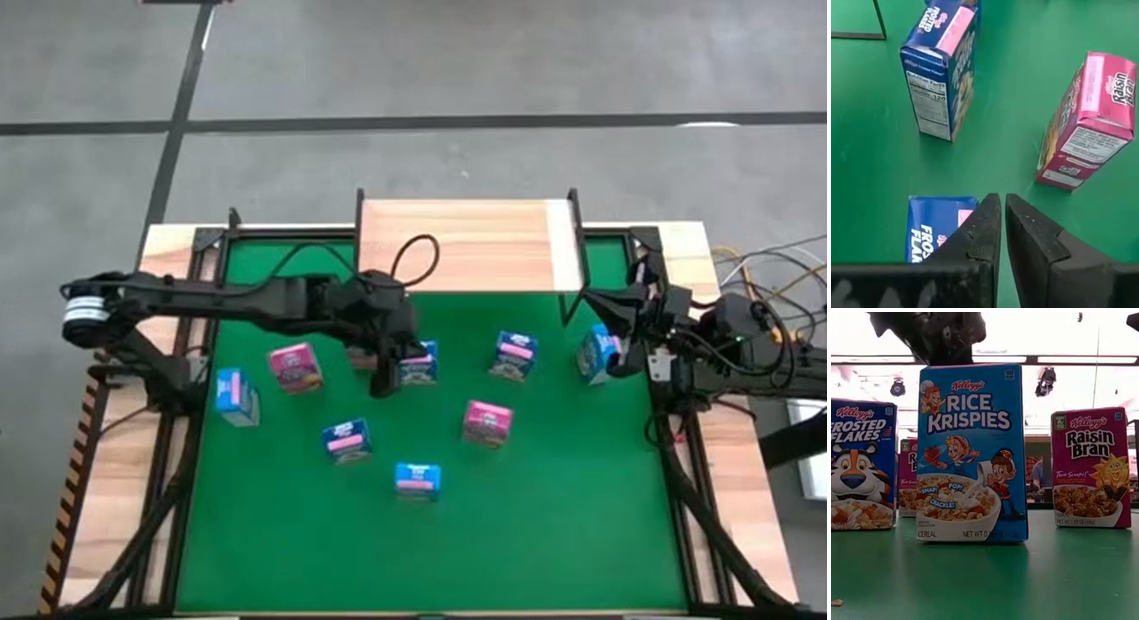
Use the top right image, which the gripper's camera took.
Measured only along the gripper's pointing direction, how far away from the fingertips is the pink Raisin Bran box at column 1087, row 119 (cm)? 8.9 centimeters
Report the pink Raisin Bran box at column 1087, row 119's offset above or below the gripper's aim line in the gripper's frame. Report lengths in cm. 1.4 centimeters up
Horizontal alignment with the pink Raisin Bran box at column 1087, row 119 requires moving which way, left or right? right
